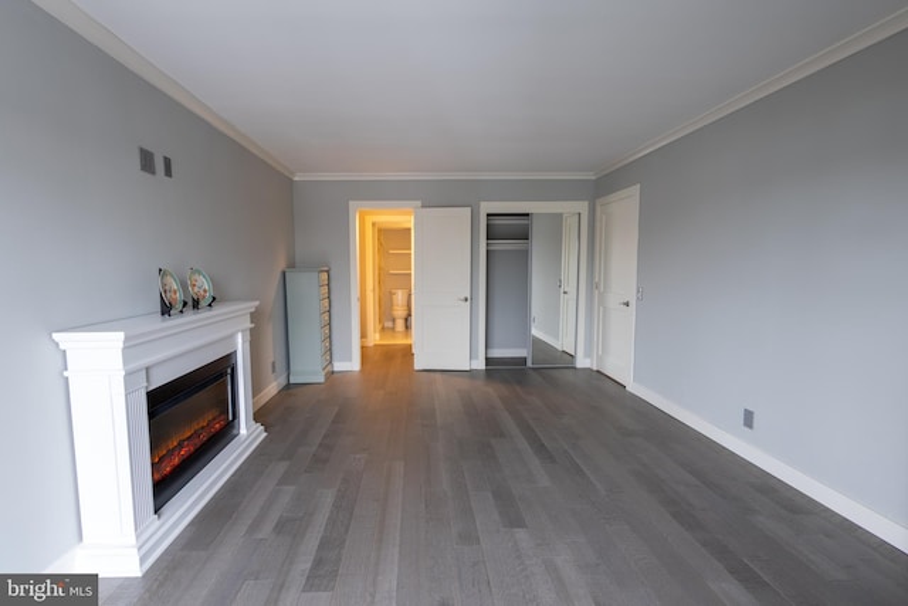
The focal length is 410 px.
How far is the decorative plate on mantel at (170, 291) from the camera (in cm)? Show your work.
Edge pixels: (166, 268), (172, 315)
Actual size ≈ 27.0 cm
Size in pixels = √((172 - 166)² + (315 - 268)²) = 47 px
Distance from the camera = focal length · actual size / size in pixels = 410 · 27.0 / 47 = 235.5 cm
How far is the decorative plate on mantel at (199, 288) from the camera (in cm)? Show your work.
Edge pixels: (193, 267), (203, 308)
Actual size ≈ 27.1 cm
Size in pixels = √((203 - 193)² + (308 - 267)²) = 42 px
Distance from the camera = focal length · actual size / size in pixels = 410 · 27.1 / 42 = 264.5 cm
